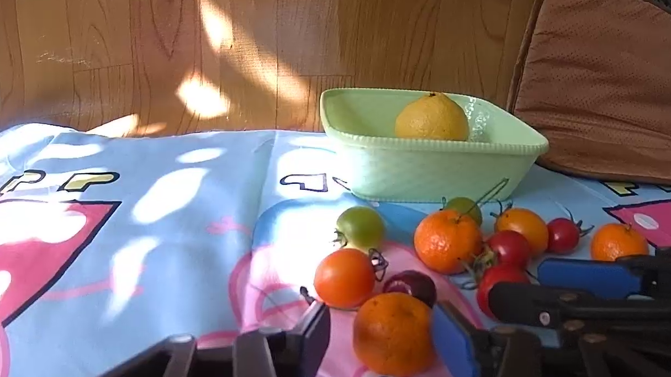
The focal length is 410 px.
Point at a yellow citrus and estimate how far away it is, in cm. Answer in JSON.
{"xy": [431, 120], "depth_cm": 34.8}
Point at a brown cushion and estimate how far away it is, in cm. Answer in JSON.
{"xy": [614, 80], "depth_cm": 48.8}
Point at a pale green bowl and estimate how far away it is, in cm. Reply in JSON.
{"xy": [436, 171], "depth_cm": 28.9}
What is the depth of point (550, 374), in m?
0.09
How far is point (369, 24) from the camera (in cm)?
42.7
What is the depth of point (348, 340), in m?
0.19
